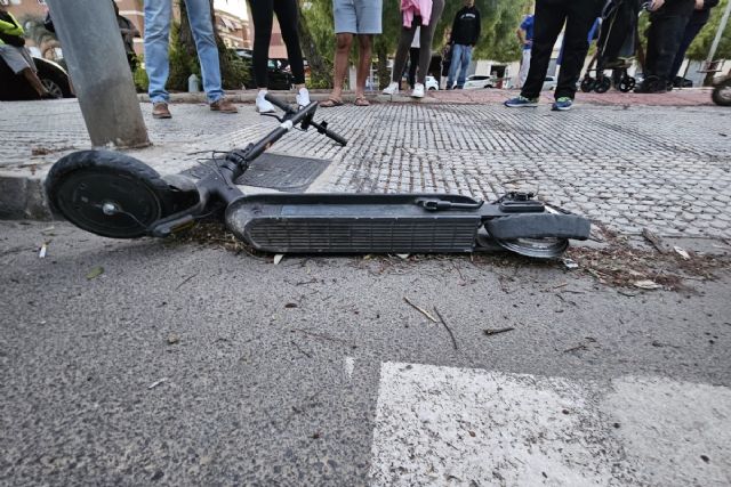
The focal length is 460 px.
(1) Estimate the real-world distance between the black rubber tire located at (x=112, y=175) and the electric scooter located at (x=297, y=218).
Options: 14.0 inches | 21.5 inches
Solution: 14.0 inches
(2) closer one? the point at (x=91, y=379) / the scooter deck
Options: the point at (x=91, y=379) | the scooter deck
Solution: the point at (x=91, y=379)
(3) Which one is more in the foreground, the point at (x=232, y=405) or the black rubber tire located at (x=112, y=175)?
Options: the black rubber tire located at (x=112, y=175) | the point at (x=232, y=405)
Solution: the point at (x=232, y=405)
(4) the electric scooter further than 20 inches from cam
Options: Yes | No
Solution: Yes
